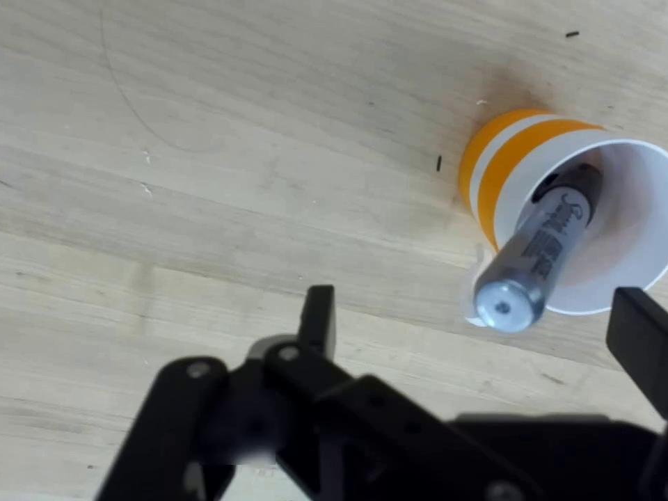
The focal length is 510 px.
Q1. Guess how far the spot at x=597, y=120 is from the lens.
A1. 25 cm, roughly.

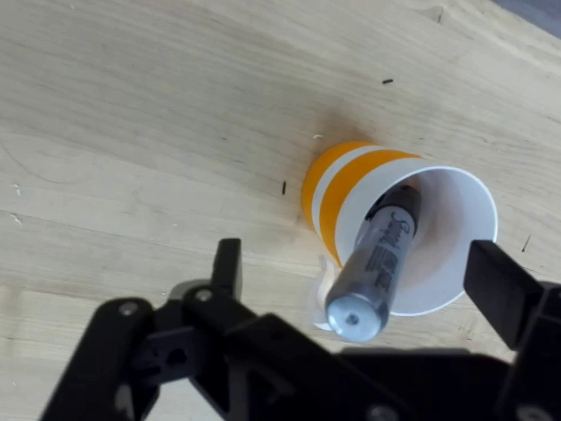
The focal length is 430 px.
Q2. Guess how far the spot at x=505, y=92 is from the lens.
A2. 27 cm, roughly.

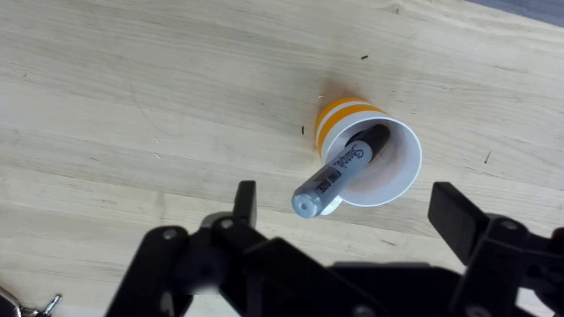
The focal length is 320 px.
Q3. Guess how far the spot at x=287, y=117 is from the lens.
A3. 31 cm, roughly.

